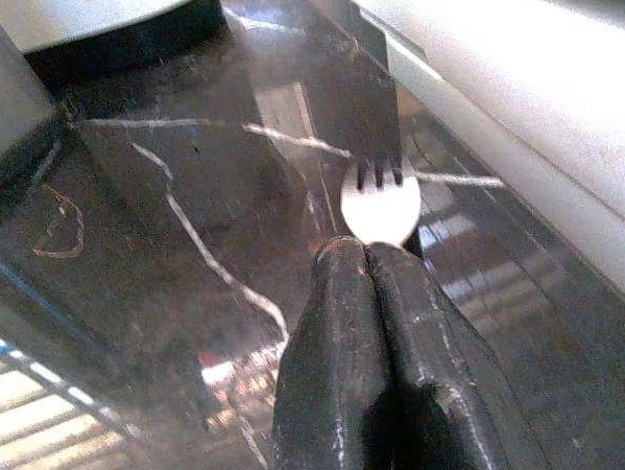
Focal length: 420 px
Question: what is distance of the point at (331, 332) to the camera
[cm] Round it. Answer in a sentence.
Answer: From where the picture was taken, the point at (331, 332) is about 6 centimeters away.

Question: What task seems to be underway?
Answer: Picking up or placing a utensil

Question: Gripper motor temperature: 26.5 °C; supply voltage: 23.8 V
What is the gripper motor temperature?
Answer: 26.5 °C

Question: Figure out whether the point at (525, 56) or the point at (310, 37) is nearer the camera. Answer in a sentence.
Answer: In this photo, of the point at (310, 37) and the point at (525, 56), the one closer to the camera is the point at (525, 56).

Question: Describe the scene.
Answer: Two dark gripper fingers reach over a glossy black surface with white veins, with a pale fork head visible just beyond their tips. Whitish objects sit along the right side and at the upper left. Bright reflections show on the surface, especially at the lower left.

Question: Depth check: is the point at (428, 67) in front of the small pale fork @ (379, 203) from the camera's point of view?
Answer: no

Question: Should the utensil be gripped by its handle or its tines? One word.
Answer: Handle

